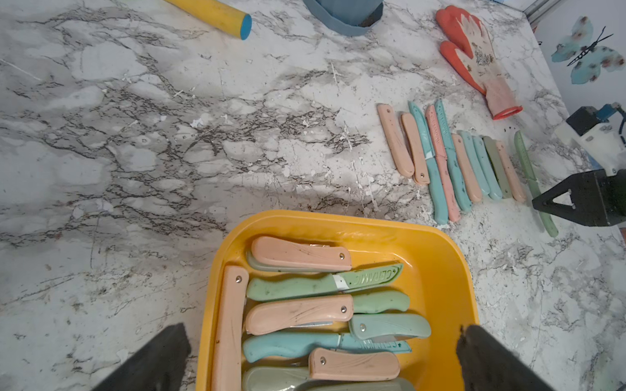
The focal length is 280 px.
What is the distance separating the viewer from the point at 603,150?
350 mm

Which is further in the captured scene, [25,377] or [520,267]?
[520,267]

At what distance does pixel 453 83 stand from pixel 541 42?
16.78 inches

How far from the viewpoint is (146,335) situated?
0.728ft

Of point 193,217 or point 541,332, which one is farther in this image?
point 541,332

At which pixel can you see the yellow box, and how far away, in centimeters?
(441,266), 28.6 centimeters

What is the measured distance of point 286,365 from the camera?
0.796ft

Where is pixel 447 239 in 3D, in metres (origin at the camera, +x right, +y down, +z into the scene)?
(0.131, 0.040, 0.272)

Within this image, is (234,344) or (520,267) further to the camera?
(520,267)

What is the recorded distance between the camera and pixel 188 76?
0.283m

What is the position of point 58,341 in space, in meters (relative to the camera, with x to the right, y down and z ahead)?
(-0.177, 0.094, 0.202)

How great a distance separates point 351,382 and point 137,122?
0.284 metres

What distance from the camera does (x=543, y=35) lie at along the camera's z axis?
0.661m

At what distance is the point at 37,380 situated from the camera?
19.4 centimetres

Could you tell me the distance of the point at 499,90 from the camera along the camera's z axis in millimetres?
487

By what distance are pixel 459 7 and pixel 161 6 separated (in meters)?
0.557

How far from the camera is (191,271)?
0.244 m

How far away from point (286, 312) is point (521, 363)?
0.190 m
